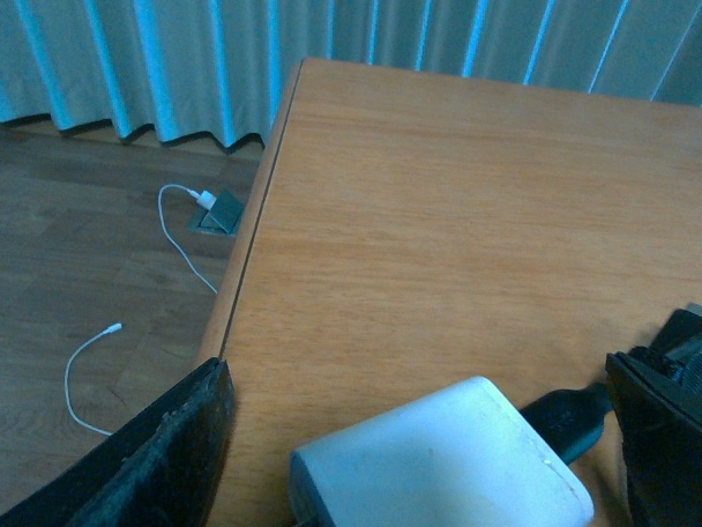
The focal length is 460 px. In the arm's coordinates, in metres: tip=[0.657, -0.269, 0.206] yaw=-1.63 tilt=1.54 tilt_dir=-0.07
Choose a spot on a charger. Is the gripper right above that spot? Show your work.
Charger: at (439, 479)
Spot straight below the gripper: (408, 391)
Error right in the image: about 0.005 m
Error up in the image: about -0.021 m
Image right, in the arm's axes = (cos(yaw), sin(yaw)) = (cos(-1.63), sin(-1.63)) = (-0.059, -0.998)
Image up, in the arm's axes = (-sin(yaw), cos(yaw)) = (0.998, -0.059)
Move = error right * image right + error up * image up = 0.005 * (-0.059, -0.998) + (-0.021) * (0.998, -0.059) = (-0.021, -0.004) m
Target = tip + move = (0.657, -0.269) + (-0.021, -0.004) = (0.636, -0.273) m
Length of the move = sqrt((-0.021)^2 + (-0.004)^2) = 0.021 m
Lined up (within 0.02 m)? 0.021 >= 0.02, so no
